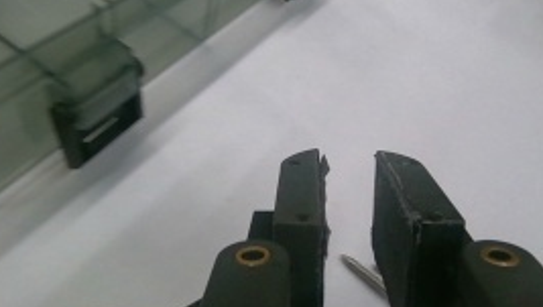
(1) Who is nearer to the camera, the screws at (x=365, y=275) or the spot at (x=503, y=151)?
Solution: the screws at (x=365, y=275)
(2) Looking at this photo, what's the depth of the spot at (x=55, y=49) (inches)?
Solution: ~4.1 in
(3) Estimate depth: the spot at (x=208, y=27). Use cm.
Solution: ~16.8 cm
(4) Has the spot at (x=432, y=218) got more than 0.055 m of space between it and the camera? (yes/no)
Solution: yes
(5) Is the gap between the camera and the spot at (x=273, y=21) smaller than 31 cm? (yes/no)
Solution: yes
